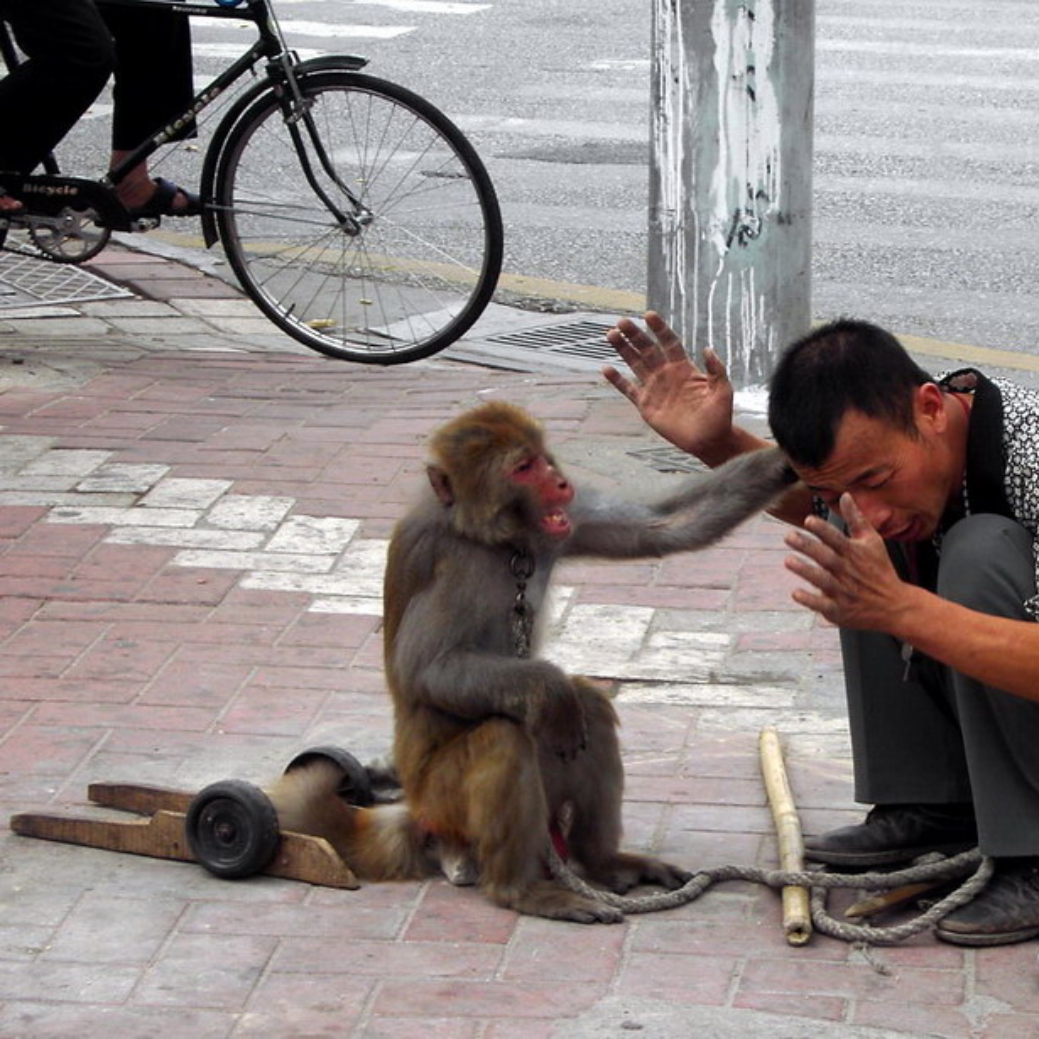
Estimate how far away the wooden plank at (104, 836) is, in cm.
387.3
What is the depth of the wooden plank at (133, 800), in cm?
399.8
